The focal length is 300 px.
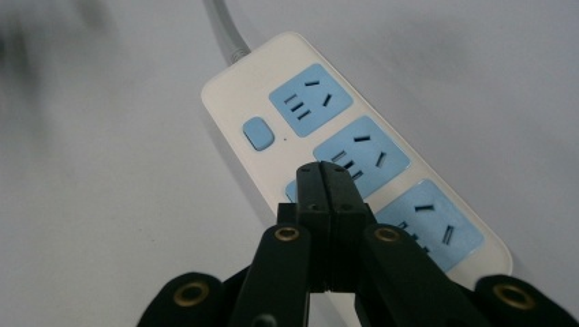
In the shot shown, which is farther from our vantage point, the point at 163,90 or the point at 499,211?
the point at 163,90

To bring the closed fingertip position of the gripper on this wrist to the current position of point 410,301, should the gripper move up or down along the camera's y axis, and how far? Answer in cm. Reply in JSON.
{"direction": "down", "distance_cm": 1.7}

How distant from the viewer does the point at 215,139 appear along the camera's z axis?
19.3cm

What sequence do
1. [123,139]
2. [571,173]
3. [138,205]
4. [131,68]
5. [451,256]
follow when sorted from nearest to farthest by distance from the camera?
[451,256]
[571,173]
[138,205]
[123,139]
[131,68]

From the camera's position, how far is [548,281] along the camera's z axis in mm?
133

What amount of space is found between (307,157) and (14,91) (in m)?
0.27

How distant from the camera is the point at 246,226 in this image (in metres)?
0.17

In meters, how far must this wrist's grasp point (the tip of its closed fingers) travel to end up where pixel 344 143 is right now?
0.04

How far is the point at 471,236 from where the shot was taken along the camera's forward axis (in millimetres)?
119

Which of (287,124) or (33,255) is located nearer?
(287,124)

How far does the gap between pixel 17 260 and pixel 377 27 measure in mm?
282

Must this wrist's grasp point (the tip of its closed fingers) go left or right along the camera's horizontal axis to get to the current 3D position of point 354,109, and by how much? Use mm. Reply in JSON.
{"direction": "right", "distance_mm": 24}

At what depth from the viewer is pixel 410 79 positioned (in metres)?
0.18

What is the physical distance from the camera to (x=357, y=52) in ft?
0.65

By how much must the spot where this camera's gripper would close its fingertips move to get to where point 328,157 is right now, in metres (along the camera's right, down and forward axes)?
(0.010, -0.009, 0.030)

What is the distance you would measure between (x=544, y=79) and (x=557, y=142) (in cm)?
3.9

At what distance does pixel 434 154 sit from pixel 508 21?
0.10 meters

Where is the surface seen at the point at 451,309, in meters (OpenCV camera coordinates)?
(0.026, 0.024, 0.048)

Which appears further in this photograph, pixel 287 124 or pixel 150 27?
pixel 150 27

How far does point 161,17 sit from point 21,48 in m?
0.14

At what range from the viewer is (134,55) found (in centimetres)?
23.7

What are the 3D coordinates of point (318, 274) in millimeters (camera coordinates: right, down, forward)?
(7, 28, 74)

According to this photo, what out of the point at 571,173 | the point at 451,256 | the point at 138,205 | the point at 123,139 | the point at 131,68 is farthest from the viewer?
the point at 131,68

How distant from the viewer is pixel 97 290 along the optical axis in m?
0.17

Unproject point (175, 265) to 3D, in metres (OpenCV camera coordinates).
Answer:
(-0.065, 0.058, 0.168)

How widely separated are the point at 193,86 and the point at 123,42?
88 mm

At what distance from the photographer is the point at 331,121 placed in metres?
0.15
